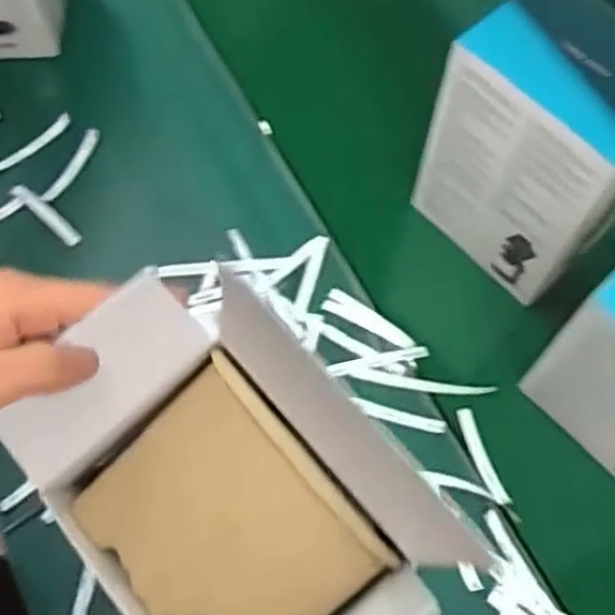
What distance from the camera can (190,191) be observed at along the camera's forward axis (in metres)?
0.79

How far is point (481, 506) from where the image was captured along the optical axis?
0.63 metres

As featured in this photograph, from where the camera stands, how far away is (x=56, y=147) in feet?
2.49

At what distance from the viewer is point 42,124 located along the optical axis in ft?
2.51

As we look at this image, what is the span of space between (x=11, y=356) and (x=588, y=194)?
398 mm

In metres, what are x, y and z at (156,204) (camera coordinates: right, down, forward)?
(-0.154, -0.108, 0.789)

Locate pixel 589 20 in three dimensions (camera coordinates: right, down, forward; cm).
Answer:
(20.9, -21.2, 54.4)

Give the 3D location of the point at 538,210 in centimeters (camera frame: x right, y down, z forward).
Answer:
(18.4, -7.8, 60.0)

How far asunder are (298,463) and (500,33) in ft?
1.13

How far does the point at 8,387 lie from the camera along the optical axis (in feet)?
1.06

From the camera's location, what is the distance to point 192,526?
0.41m

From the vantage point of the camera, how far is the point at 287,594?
39.5 centimetres

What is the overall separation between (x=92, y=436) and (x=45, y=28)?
54.8 centimetres

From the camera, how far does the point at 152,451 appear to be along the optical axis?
41.3 cm

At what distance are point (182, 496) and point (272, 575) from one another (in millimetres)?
60

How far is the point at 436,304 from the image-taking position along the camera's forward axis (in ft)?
2.75
